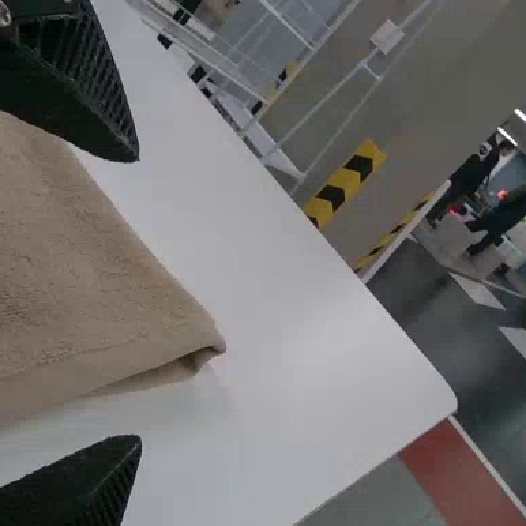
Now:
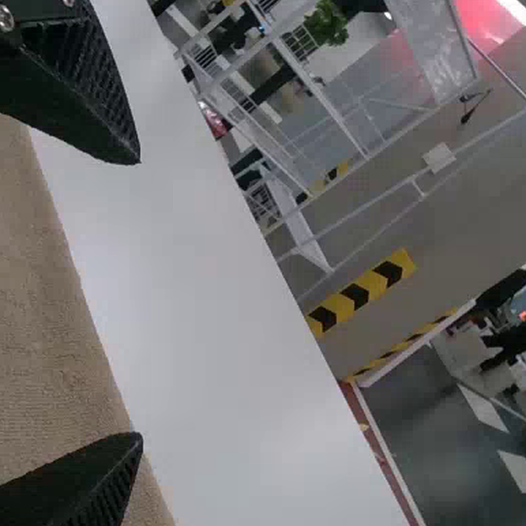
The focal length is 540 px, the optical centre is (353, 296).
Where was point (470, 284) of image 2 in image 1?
[444, 162]
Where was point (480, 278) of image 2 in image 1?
[452, 153]
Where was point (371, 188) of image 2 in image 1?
[325, 84]
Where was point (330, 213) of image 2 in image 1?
[288, 117]
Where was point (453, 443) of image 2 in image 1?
[454, 327]
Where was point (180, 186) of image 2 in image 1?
[132, 69]
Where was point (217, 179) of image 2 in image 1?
[167, 65]
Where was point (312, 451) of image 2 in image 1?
[318, 284]
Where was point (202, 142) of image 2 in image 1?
[142, 32]
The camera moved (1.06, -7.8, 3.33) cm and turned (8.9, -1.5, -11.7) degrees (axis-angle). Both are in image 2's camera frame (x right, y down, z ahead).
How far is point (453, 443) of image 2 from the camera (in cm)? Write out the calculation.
Match in image 1: (454, 327)
Lens distortion: small
With the camera's turn undone = (454, 327) rotated by (-8.9, 1.5, 11.7) degrees = (454, 435)
Disparity in y = 435 - 443 = -8 px, too small to triangulate
Depth ≈ 474.2 cm
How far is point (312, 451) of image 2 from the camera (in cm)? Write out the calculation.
Match in image 1: (318, 284)
Lens distortion: small
With the camera's turn undone = (318, 284) rotated by (-8.9, 1.5, 11.7) degrees = (326, 362)
Disparity in y = 362 - 451 = -89 px
Pixels from centre = 362 - 296 = 66 px
Depth = (focal length * move down - pixels from centre * move ahead) / disparity = (540 * (-7.8) - 66 * 3.33) / (-89) = (-4212 - 219.78) / (-89) = -4431.78 / (-89) = 49.8 cm
